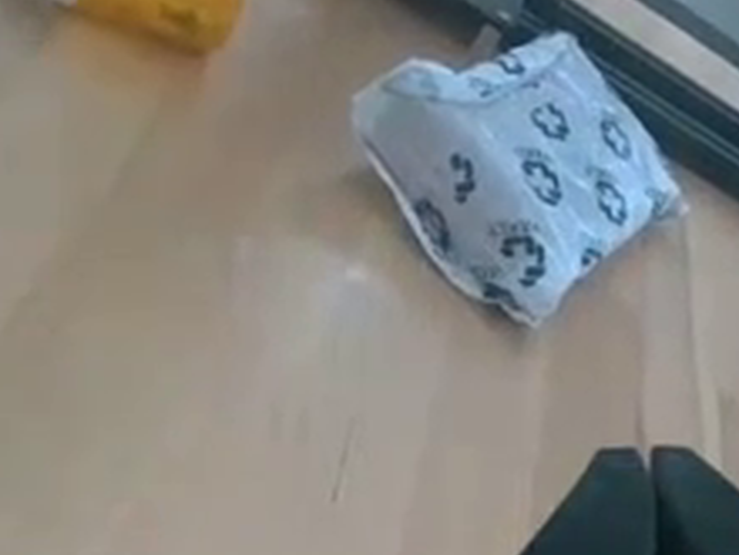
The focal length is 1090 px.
Estimate depth: the spot at (65, 142). Give it in inches. Reply in plain English. Answer: Approximately 16.2 in.
Estimate depth: the spot at (166, 233). Give it in inches. Reply in plain English. Answer: Approximately 16.0 in.
Estimate depth: the spot at (582, 388). Give it in inches. Reply in plain English. Answer: Approximately 18.1 in.
Estimate depth: the spot at (381, 126). Give it in inches. Reply in plain English. Answer: Approximately 18.5 in.
